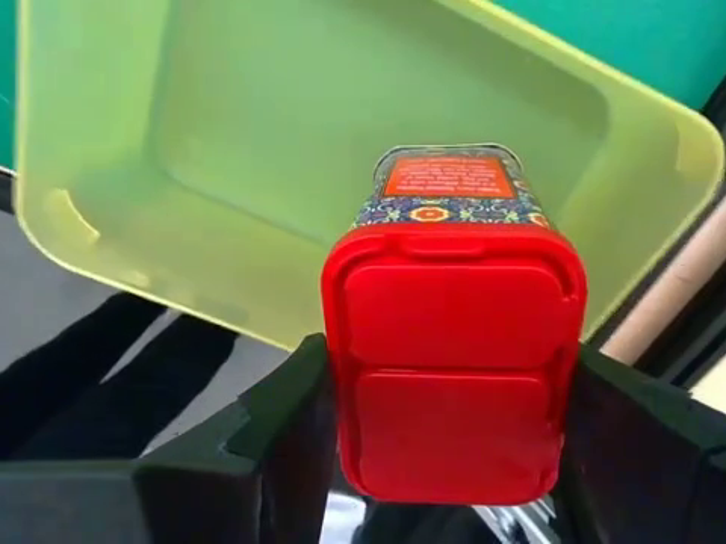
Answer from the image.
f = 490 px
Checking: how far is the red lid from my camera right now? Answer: 9.0 centimetres
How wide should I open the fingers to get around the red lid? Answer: 4.3 centimetres
